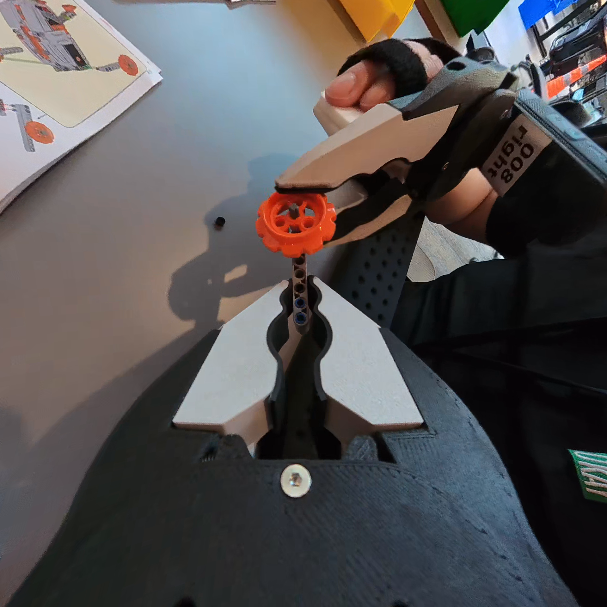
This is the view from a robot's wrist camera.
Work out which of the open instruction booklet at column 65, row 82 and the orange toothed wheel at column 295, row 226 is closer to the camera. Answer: The orange toothed wheel.
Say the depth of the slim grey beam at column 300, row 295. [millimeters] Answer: 130 millimeters.
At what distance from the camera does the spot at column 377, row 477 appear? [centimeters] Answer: 5.1 centimeters.
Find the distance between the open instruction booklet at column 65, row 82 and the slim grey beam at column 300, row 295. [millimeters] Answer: 230 millimeters.
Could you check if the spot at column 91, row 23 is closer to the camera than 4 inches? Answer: No.
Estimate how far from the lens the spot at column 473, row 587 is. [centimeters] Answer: 3.8 centimeters.
